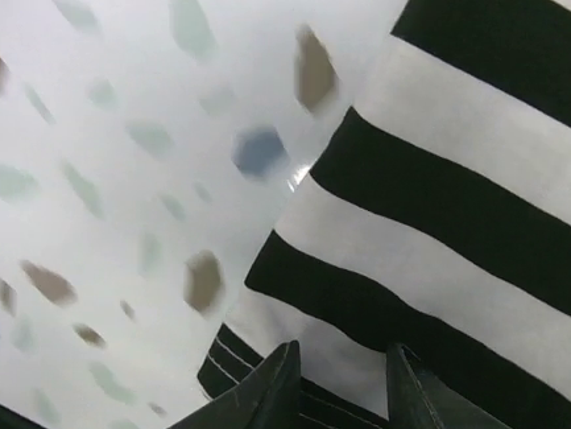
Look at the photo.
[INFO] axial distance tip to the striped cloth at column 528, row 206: 1.6 centimetres.
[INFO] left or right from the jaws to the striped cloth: Right.
